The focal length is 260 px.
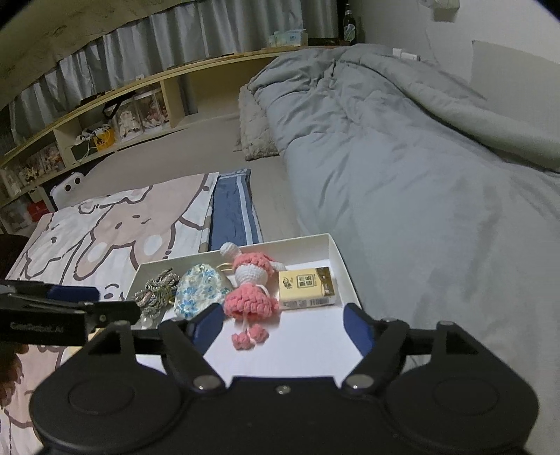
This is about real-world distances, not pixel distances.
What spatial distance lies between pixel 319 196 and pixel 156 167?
0.671 metres

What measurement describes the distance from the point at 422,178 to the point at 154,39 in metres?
1.520

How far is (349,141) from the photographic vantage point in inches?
19.38

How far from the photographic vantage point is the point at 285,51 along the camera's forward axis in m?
0.909

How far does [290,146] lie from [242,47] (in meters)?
0.953

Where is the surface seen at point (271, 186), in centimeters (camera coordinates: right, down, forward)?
(-3.7, -14.2, 65.1)

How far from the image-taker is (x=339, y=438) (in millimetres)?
38

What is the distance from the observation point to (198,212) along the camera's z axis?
1.759ft

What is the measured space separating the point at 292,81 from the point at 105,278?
2.389 ft

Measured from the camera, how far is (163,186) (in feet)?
2.161

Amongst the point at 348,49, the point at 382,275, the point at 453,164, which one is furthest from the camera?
the point at 348,49

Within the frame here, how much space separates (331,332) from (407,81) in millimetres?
610

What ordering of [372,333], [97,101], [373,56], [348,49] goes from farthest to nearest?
[97,101]
[348,49]
[373,56]
[372,333]

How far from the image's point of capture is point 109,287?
0.412 m

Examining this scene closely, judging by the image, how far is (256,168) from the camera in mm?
741

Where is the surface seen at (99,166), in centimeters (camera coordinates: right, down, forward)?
(-88.5, -36.0, 96.4)

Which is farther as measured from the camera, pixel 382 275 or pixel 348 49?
pixel 348 49

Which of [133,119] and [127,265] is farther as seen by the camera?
[133,119]

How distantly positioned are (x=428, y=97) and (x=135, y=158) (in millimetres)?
1069

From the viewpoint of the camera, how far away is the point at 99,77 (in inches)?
40.55

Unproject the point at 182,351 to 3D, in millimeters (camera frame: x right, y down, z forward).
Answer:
(-31, 32, 68)

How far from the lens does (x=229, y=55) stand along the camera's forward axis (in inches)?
38.04

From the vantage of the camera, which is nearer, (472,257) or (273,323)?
(472,257)
